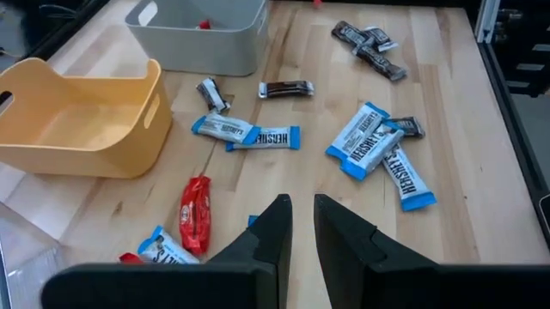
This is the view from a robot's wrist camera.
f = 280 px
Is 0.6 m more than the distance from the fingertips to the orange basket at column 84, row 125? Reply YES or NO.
YES

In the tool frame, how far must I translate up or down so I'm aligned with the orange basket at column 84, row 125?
0.035 m down

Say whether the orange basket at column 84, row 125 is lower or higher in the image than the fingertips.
higher

